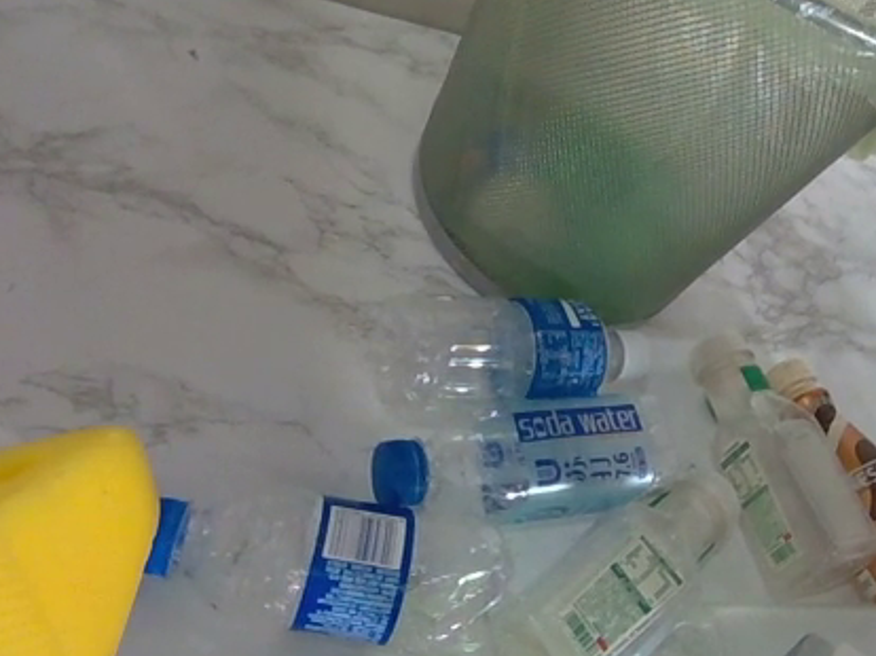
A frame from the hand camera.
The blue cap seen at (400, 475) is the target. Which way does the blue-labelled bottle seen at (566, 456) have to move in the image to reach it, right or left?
Left.
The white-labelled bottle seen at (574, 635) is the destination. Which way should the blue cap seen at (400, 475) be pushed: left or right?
Right.
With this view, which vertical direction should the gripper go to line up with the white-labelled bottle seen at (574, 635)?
Down.
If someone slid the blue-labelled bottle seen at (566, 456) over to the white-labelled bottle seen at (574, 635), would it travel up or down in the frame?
Down.
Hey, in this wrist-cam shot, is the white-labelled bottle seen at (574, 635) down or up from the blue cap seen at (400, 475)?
Down.
